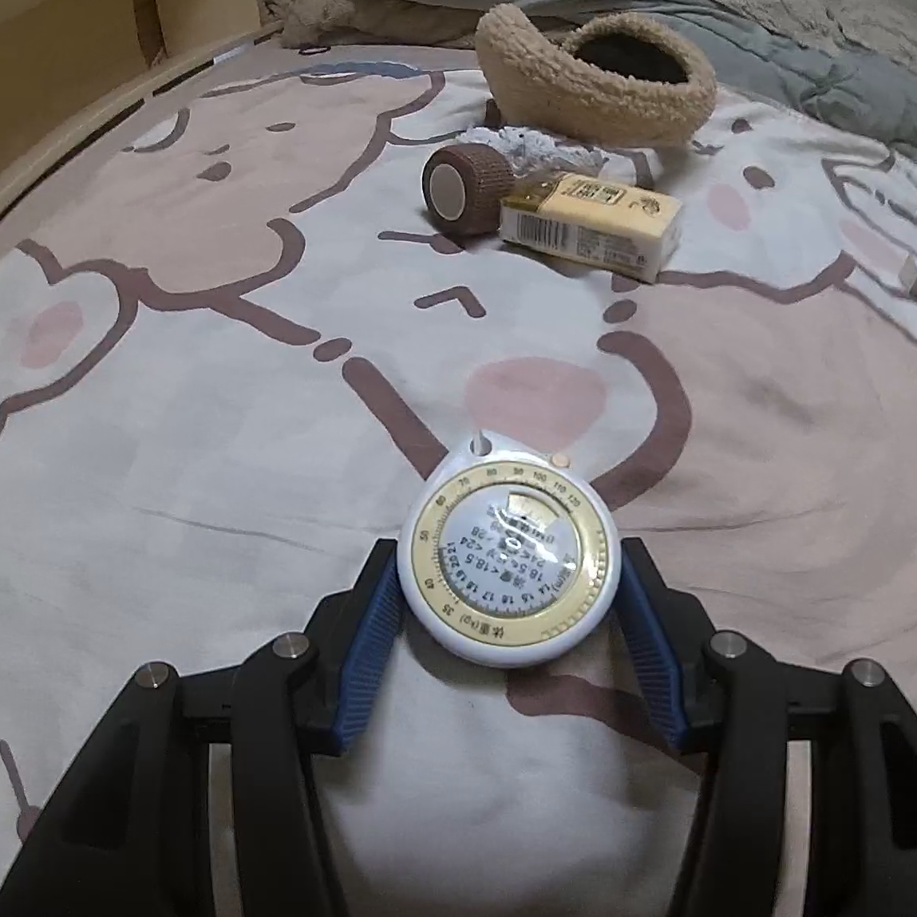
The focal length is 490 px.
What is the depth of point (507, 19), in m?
0.209
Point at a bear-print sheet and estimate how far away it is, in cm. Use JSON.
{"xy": [160, 436], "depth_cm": 13.8}
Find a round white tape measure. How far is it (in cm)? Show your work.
Location: (507, 543)
Opposite edges: (427, 630), (585, 482)
Apparent size = sqrt((585 - 427)^2 + (630 - 482)^2) = 216 px
Actual size ≈ 4.9 cm
Distance = focal length * actual size / apparent size = 490 * 4.9 / 216 = 11.1 cm
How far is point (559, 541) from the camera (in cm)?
10.7
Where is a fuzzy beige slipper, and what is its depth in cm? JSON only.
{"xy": [622, 79], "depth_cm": 20.2}
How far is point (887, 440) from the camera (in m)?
0.150
